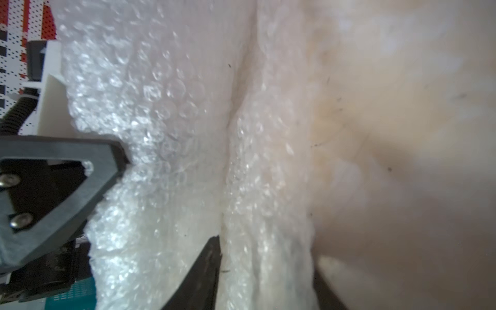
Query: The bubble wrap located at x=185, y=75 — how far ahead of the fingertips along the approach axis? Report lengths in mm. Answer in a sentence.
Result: Along where the gripper points, the separation between its tips and the bubble wrap located at x=185, y=75 is 32 mm.
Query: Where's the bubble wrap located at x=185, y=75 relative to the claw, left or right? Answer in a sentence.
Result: To line up with the bubble wrap located at x=185, y=75, the gripper must shift left.
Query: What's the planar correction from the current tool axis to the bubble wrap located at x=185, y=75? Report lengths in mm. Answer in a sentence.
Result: The in-plane displacement from the gripper axis to the bubble wrap located at x=185, y=75 amounts to 33 mm left and 81 mm up.
